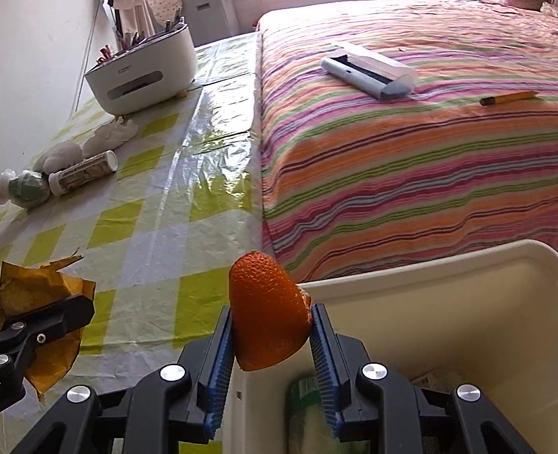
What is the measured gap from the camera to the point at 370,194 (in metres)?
0.317

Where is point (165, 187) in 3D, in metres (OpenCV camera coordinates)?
(-0.114, -0.040, 0.301)

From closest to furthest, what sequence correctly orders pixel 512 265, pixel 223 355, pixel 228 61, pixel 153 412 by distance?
pixel 153 412
pixel 223 355
pixel 512 265
pixel 228 61

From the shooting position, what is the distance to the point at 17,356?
0.299 ft

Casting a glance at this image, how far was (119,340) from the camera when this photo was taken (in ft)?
0.591

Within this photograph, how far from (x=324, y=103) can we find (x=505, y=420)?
353 millimetres

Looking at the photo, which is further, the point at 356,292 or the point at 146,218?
the point at 146,218

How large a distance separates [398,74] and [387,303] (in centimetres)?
27.6

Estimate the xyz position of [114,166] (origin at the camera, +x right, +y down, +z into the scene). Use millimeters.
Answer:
(-211, -78, 360)

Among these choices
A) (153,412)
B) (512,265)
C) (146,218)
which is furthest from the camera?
(146,218)

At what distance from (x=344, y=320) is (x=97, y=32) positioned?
68.19 inches

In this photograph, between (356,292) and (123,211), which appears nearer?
(356,292)

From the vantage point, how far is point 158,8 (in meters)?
1.580

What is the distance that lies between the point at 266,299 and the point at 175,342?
100 mm

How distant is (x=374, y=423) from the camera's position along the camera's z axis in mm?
64

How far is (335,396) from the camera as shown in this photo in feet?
0.236

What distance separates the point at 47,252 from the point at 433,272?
357mm

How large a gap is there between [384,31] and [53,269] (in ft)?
2.450

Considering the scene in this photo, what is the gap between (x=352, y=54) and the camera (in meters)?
0.381

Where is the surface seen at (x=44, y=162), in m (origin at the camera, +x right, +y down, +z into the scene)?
(-0.351, -0.099, 0.368)

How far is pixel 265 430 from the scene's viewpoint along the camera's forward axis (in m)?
0.157

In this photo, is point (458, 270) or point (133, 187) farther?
point (133, 187)

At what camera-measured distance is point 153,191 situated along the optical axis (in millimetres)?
303
